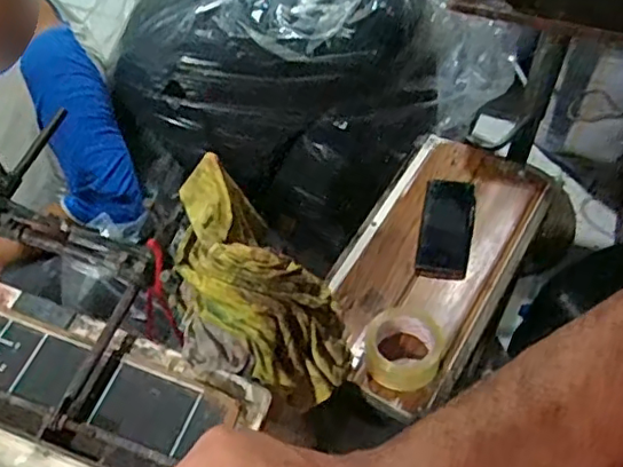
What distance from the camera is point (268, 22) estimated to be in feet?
3.689

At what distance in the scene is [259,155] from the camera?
133.0 centimetres

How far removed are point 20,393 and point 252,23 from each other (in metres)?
0.693

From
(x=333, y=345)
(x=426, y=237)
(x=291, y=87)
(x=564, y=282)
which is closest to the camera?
(x=333, y=345)

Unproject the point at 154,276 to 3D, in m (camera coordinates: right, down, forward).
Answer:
(-0.185, 0.050, 0.778)

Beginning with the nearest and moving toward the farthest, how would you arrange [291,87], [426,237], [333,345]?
[333,345] < [426,237] < [291,87]

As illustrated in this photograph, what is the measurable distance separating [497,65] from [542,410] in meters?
1.197

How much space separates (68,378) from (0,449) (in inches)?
3.83

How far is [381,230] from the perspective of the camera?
3.459ft

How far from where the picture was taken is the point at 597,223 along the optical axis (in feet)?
5.571

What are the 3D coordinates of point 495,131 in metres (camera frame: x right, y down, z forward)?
(0.532, -0.297, 1.916)

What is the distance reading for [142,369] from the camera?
745 mm

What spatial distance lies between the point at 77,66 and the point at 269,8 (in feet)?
1.204

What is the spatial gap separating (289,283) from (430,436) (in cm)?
42.6

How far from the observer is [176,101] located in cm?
121.2

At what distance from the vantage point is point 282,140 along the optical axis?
51.26 inches

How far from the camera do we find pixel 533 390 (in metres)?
0.351

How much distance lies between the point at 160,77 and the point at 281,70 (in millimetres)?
217

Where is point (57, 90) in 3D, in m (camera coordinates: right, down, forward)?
(-0.451, -0.253, 1.177)

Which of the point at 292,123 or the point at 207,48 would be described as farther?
the point at 292,123

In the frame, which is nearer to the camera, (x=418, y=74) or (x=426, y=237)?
(x=426, y=237)

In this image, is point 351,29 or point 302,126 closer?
point 351,29

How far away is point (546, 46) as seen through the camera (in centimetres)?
138.2
